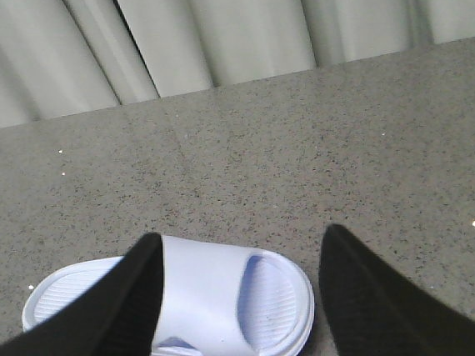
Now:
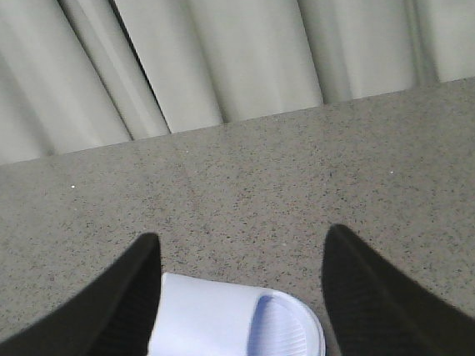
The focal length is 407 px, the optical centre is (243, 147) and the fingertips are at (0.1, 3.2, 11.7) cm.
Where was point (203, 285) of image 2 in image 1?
[194, 246]
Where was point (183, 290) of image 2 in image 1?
[174, 252]
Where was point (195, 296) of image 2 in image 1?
[185, 256]
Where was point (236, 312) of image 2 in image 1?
[226, 272]
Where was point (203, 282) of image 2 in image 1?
[194, 243]
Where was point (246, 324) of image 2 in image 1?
[236, 284]
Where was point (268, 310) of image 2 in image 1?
[258, 269]
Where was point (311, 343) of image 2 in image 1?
[300, 300]
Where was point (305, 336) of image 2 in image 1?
[295, 294]
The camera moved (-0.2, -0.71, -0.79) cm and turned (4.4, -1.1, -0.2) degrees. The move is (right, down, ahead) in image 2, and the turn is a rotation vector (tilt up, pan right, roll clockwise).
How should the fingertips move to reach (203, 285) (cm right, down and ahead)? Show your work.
Match in image 1: (194, 246)
Lens distortion: small
Corrected for the turn = (194, 246) rotated by (-4.4, 1.1, 0.2) degrees = (201, 279)
Disparity in y = 279 - 285 = -6 px, too small to triangulate
Depth by eye ≈ 32.3 cm
Right of the camera = (x - centre x) * depth / focal length = (203 - 243) * 32.3 / 407 = -3.2 cm
Down from the camera = (y - centre y) * depth / focal length = (285 - 147) * 32.3 / 407 = 11.0 cm
Offset = (right, down, depth) - fingertips = (-3.2, 11.0, 32.3) - (0.1, 3.2, 11.7) = (-3.3, 7.8, 20.6) cm
Between the fingers? no
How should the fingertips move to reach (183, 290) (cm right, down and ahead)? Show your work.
Match in image 1: (174, 252)
Lens distortion: small
Corrected for the turn = (174, 252) rotated by (-4.4, 1.1, 0.2) degrees = (180, 285)
Disparity in y = 285 - 290 = -5 px, too small to triangulate
Depth by eye ≈ 31.5 cm
Right of the camera = (x - centre x) * depth / focal length = (183 - 243) * 31.5 / 407 = -4.6 cm
Down from the camera = (y - centre y) * depth / focal length = (290 - 147) * 31.5 / 407 = 11.1 cm
Offset = (right, down, depth) - fingertips = (-4.6, 11.1, 31.5) - (0.1, 3.2, 11.7) = (-4.7, 7.9, 19.8) cm
Between the fingers? no
